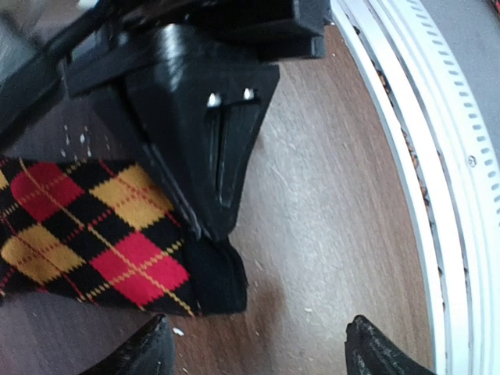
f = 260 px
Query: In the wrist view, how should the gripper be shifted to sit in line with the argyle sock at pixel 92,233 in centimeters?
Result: left by 8.7, up by 2.0
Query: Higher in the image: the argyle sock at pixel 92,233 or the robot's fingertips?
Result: the argyle sock at pixel 92,233
